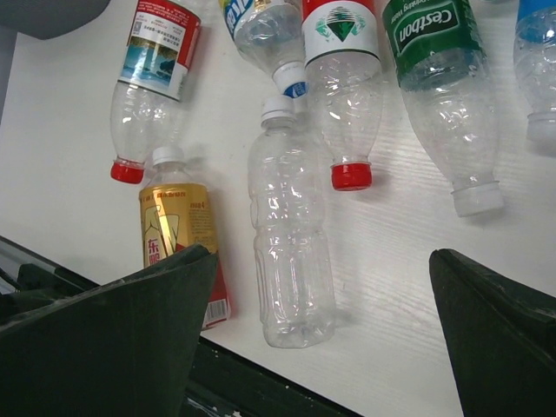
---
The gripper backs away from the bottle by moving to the left.
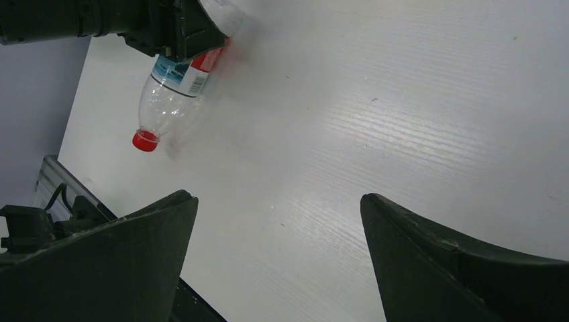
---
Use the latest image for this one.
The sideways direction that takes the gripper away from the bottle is right.
